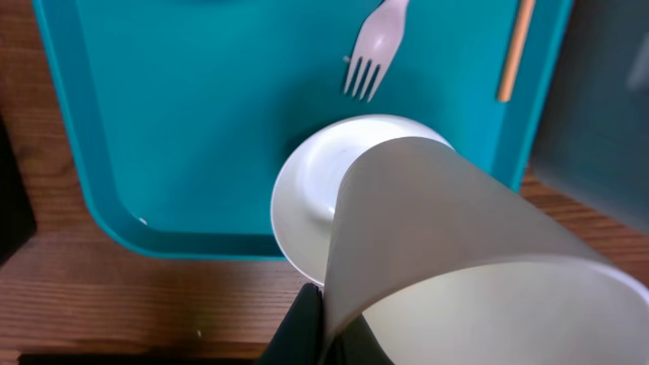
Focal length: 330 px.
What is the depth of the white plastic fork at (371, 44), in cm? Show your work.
Physical size ≈ 2.4 cm
Endpoints: (357, 39), (394, 54)
Size in pixels = √((394 − 357)² + (54 − 39)²) = 40 px
Distance = focal length × physical size ÷ size in pixels = 330 × 2.4 ÷ 40 = 19.8 cm
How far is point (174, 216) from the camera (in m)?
0.25
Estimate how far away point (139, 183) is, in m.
0.24
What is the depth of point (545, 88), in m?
0.20
